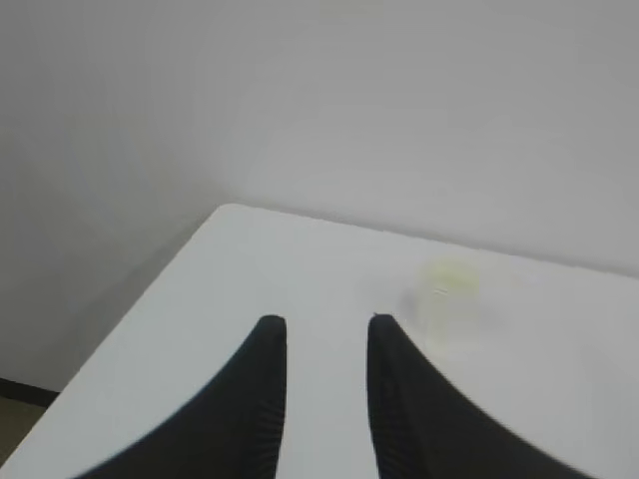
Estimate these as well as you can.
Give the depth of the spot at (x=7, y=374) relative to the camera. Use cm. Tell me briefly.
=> Along the camera's viewing axis, the spot at (x=7, y=374) is 132.7 centimeters out.
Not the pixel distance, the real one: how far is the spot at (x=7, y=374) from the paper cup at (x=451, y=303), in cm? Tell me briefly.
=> Going straight from the spot at (x=7, y=374) to the paper cup at (x=451, y=303) covers 123.8 centimeters.
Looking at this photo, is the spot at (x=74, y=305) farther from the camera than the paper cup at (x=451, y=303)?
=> yes
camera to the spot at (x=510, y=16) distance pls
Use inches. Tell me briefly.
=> The spot at (x=510, y=16) appears at a camera distance of 24.3 inches.
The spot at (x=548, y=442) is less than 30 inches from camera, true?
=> yes
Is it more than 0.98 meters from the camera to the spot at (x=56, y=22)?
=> no
